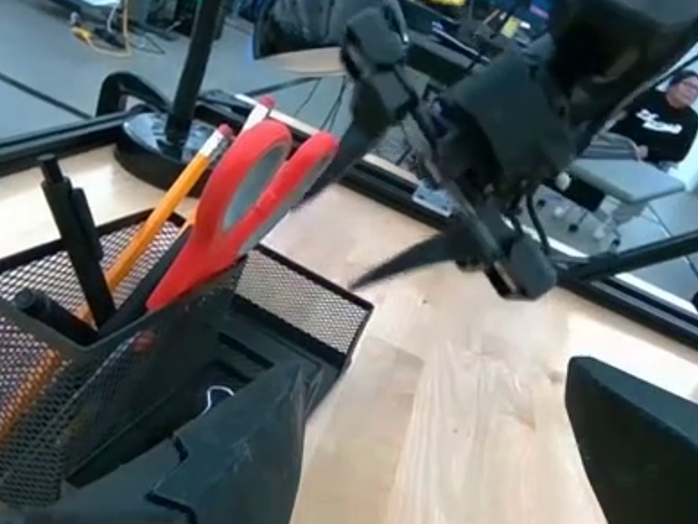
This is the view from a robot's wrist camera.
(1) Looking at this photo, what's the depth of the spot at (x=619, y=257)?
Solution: 65.2 cm
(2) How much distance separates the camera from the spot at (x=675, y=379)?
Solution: 56.8 cm
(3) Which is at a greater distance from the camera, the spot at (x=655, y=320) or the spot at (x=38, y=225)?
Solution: the spot at (x=655, y=320)
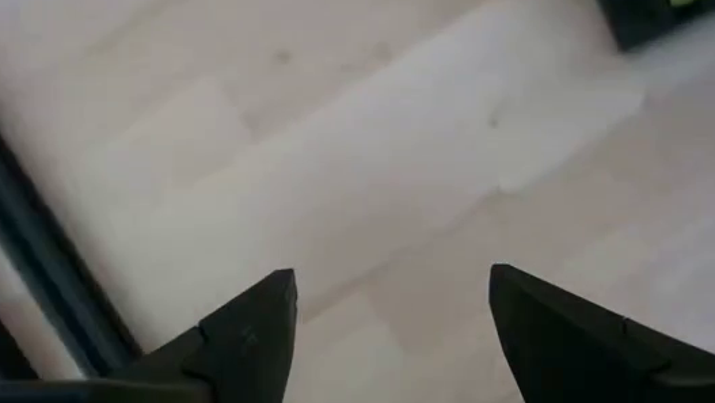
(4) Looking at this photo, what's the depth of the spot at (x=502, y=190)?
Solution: 23.7 cm
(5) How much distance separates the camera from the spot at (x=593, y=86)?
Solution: 23.8 cm
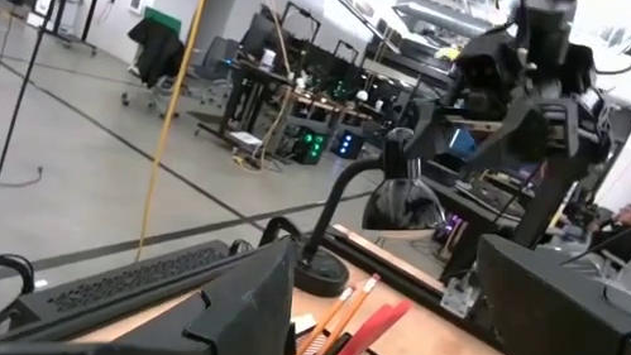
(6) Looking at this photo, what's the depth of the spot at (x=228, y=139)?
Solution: 441.0 cm
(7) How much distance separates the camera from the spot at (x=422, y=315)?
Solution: 71.9 cm
